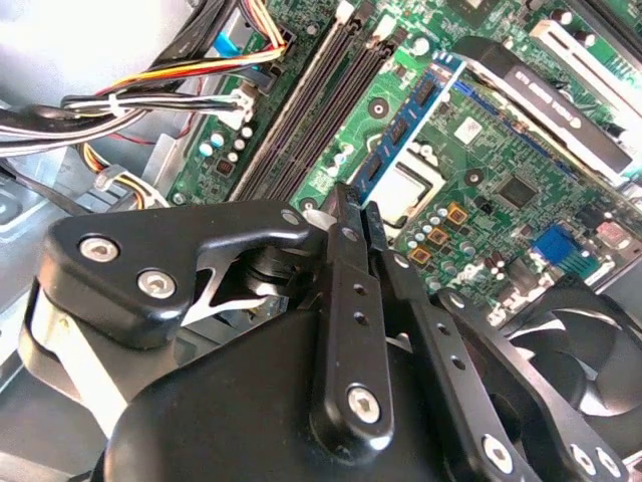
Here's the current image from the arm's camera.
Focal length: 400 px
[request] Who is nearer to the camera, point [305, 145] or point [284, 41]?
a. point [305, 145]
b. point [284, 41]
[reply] b
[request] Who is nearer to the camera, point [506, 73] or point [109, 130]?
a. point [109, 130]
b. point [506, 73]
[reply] b
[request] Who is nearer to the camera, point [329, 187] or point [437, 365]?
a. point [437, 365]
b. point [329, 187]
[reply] a
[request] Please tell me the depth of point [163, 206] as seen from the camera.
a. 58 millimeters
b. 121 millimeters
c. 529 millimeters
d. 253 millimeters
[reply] d
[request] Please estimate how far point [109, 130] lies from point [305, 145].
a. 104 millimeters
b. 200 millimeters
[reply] a
